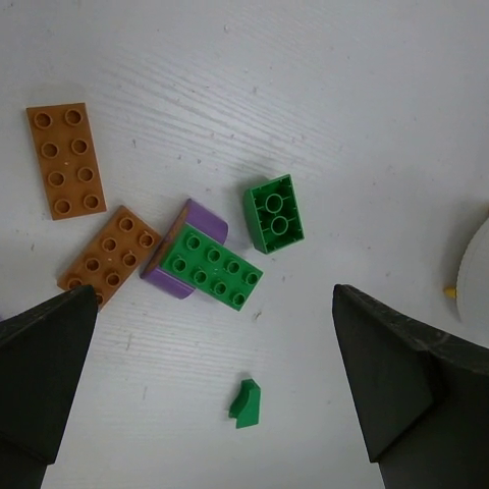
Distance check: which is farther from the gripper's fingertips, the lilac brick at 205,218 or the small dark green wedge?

The small dark green wedge.

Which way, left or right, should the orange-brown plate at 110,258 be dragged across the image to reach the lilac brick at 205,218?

Right.

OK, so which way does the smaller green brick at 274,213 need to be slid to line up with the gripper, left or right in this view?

Left.

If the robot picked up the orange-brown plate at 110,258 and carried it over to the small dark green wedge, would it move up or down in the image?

Down.

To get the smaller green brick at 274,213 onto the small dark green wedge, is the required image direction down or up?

Down.

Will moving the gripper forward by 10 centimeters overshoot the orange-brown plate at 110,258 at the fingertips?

Yes.

